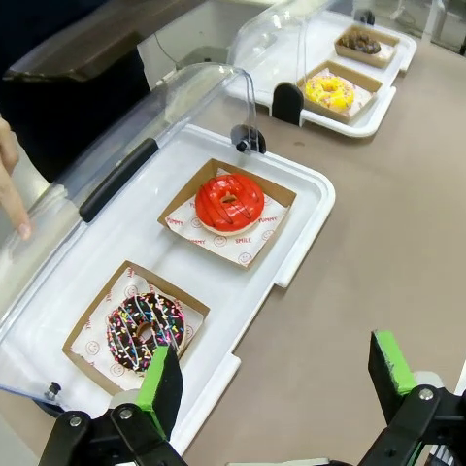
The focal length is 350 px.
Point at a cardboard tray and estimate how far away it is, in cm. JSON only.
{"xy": [364, 82], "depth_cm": 63.0}
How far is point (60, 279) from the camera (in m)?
0.435
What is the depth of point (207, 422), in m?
0.350
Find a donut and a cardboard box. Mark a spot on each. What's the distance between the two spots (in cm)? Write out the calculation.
Donut: at (230, 199), depth ≈ 46.4 cm
Cardboard box: at (375, 60), depth ≈ 67.0 cm
Offset across the image ≈ 43.8 cm
Depth offset = 67.0 − 46.4 = 20.6 cm
Distance = √(offset across the image² + depth offset²) = √(43.8² + 20.6²) = 48.4 cm
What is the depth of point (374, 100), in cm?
61.4
